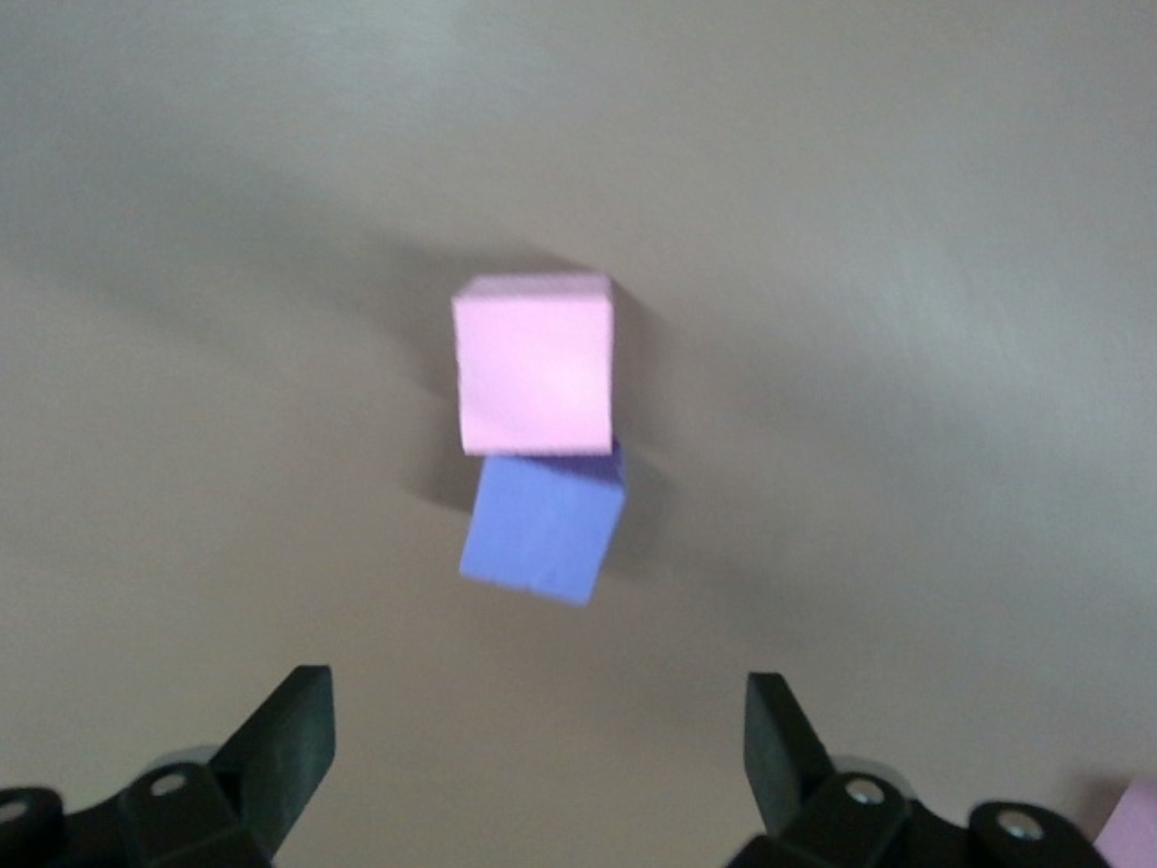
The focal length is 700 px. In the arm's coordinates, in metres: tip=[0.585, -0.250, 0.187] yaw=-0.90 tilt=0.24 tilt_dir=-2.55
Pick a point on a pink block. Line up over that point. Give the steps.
Pink block: pixel (532, 333)
Where the gripper would land: (564, 488)
Error right in the image ~ -0.010 m
Error up in the image ~ 0.064 m
Image right, in the arm's axes = (cos(yaw), sin(yaw)) = (cos(-0.90), sin(-0.90)) = (0.622, -0.783)
Image up, in the arm's axes = (-sin(yaw), cos(yaw)) = (0.783, 0.622)
Move = error right * image right + error up * image up = -0.010 * (0.622, -0.783) + 0.064 * (0.783, 0.622) = (0.044, 0.048) m
New position = tip + move = (0.585, -0.250) + (0.044, 0.048) = (0.629, -0.202) m
Distance to move = sqrt(0.044**2 + 0.048**2) = 0.065 m
Lined up before the move (within 0.02 m)? 0.065 >= 0.02, so no
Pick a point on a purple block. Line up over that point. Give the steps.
Purple block: pixel (545, 523)
Where the gripper would land: (564, 488)
Error right in the image ~ -0.008 m
Error up in the image ~ -0.017 m
Image right, in the arm's axes = (cos(yaw), sin(yaw)) = (cos(-0.90), sin(-0.90)) = (0.622, -0.783)
Image up, in the arm's axes = (-sin(yaw), cos(yaw)) = (0.783, 0.622)
Move = error right * image right + error up * image up = -0.008 * (0.622, -0.783) + (-0.017) * (0.783, 0.622) = (-0.018, -0.004) m
New position = tip + move = (0.585, -0.250) + (-0.018, -0.004) = (0.567, -0.254) m
Distance to move = sqrt((-0.018)**2 + (-0.004)**2) = 0.018 m
Lined up before the move (within 0.02 m)? 0.018 < 0.02, so yes
